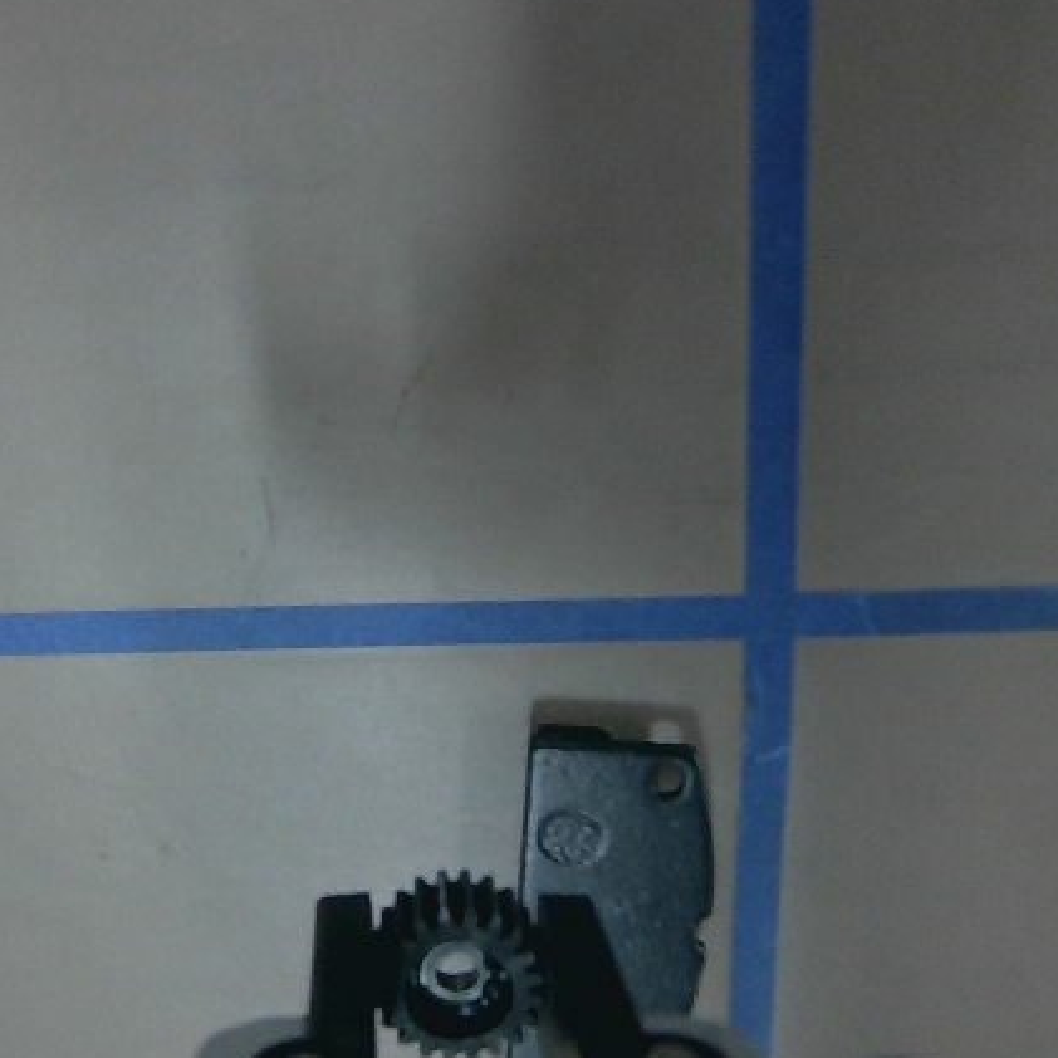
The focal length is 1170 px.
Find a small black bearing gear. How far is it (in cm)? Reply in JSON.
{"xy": [466, 928], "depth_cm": 14.8}
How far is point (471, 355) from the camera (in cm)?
22.4
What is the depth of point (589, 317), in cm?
22.0
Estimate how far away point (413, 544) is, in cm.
23.7
